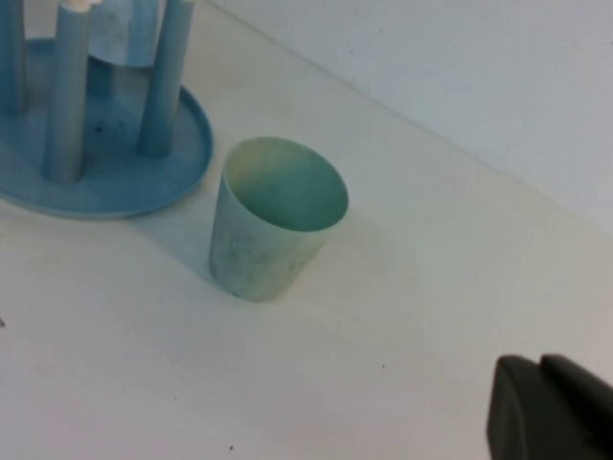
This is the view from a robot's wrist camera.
So how far away from us is point 428,320 in this picture? Round it. Say it as you would aloud.
Answer:
Forty-three centimetres
Which is the more distant of point 26,408 and point 341,281?
Answer:
Point 341,281
does point 526,341 sit closer to the lens than point 94,271 does
Write 1 for yes and 0 for no.
Answer:
0
What's the z-distance of the stand at 115,181 from the camera? Round it. Say it as you would aloud.
Answer:
Forty-one centimetres
Is the distance from the camera to point 329,233 greater than the distance to point 585,347? Write 1 for yes and 0 for no.
Answer:
0
dist the stand at 115,181 to point 341,281? Round it. Say it as you would aloud.
Answer:
Eighteen centimetres
Find the real distance, not the image one, between point 585,347 and point 94,271. Round it. Say it as you would aloud.
Answer:
Thirty-eight centimetres
Estimate, in the real 3D scene, the distance from point 26,408 to point 428,320. Round it. Say it as you would aloud.
Answer:
Twenty-seven centimetres
